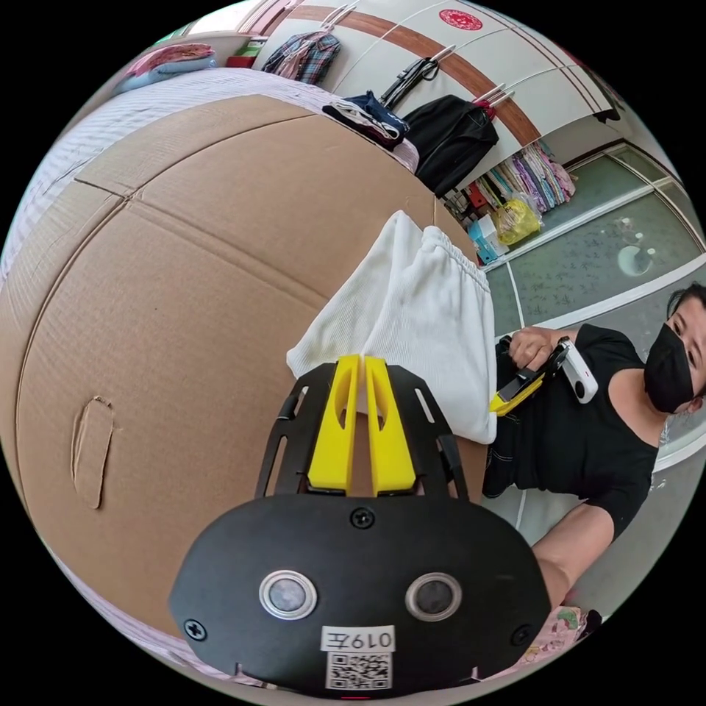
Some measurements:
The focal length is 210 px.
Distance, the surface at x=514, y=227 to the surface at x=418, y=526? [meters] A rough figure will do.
~2.87 meters
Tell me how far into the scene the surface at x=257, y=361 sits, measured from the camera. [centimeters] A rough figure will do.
It's 22 centimeters away.
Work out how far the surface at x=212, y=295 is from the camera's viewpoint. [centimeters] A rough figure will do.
Roughly 21 centimeters.
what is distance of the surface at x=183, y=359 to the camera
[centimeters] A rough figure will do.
Looks like 18 centimeters.
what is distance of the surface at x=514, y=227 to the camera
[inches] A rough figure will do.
The camera is 65 inches from the surface at x=514, y=227.
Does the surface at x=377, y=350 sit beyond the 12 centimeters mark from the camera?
Yes
